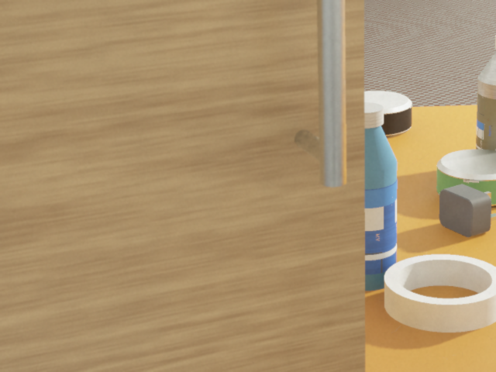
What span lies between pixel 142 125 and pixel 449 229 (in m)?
0.699

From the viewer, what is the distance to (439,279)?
3.386 ft

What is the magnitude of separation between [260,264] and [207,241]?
0.028m

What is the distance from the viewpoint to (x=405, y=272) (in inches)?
40.00

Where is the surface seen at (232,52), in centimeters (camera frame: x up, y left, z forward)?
(5.4, 0.6, 49.5)

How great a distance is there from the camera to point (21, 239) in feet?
1.599

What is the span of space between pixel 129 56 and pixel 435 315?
530 mm

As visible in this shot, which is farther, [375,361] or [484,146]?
[484,146]

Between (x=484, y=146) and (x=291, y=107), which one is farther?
(x=484, y=146)

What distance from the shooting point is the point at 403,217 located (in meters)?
1.181

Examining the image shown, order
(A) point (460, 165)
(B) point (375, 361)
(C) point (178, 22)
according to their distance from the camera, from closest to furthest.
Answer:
(C) point (178, 22) → (B) point (375, 361) → (A) point (460, 165)

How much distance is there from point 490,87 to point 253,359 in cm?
75.6

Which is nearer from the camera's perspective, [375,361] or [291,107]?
[291,107]

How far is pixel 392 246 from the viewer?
40.41 inches

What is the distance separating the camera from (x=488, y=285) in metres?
1.000

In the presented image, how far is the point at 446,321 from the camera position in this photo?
95.0 cm

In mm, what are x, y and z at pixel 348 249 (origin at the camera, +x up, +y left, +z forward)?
(-28, -45, 545)

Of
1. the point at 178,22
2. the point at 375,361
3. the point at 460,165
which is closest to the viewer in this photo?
the point at 178,22

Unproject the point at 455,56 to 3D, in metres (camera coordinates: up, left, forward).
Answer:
(0.458, -0.732, 4.320)

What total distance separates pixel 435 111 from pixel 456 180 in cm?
32.3

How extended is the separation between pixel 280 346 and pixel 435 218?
64.9 cm

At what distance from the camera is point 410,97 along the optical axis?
151.99 inches

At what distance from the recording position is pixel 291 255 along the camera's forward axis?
21.07 inches
